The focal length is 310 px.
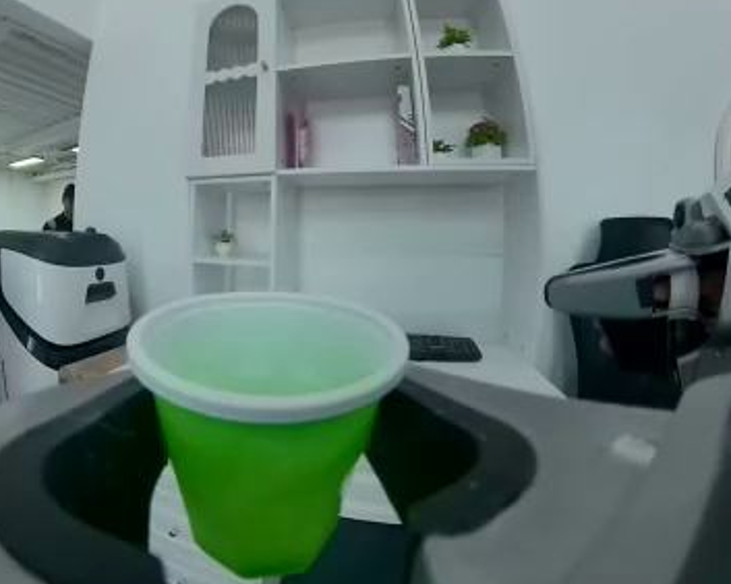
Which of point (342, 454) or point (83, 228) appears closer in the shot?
point (342, 454)

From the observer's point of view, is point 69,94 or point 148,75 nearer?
point 148,75

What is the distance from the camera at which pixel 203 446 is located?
0.076 m

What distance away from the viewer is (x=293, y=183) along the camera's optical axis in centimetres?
90.3

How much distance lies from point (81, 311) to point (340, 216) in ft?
3.239

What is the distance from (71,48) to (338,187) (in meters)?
1.940

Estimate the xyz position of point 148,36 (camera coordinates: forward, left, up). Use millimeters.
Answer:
(910, 975, 1215)

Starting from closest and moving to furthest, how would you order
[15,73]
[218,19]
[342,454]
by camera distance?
[342,454] < [218,19] < [15,73]

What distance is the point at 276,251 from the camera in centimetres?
81.3

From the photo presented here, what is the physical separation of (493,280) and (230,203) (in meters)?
0.967

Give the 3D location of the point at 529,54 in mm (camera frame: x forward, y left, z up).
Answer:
(841, -590, 706)

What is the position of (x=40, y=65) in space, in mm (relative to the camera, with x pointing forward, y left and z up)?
(998, 2201, 1524)

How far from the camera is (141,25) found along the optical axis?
89.5 centimetres

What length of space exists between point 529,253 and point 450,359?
35.2cm

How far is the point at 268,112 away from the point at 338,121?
0.308 meters

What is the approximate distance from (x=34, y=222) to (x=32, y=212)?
187 millimetres

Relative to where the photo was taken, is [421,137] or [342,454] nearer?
[342,454]

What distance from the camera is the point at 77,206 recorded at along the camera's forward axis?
3.771 ft

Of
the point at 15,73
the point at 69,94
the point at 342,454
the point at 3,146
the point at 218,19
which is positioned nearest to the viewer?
the point at 342,454

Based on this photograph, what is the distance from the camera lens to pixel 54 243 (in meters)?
0.711

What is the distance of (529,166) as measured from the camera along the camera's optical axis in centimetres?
75.9

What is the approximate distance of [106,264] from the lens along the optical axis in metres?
0.904

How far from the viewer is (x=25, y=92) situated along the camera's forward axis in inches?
47.59
